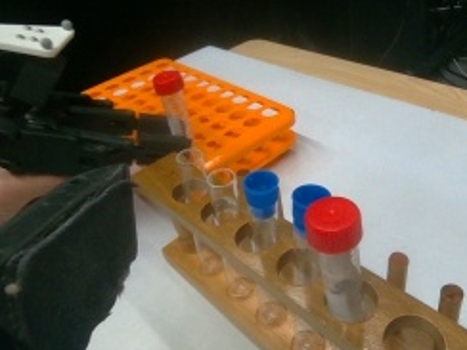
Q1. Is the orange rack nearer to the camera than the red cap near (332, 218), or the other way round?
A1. red cap

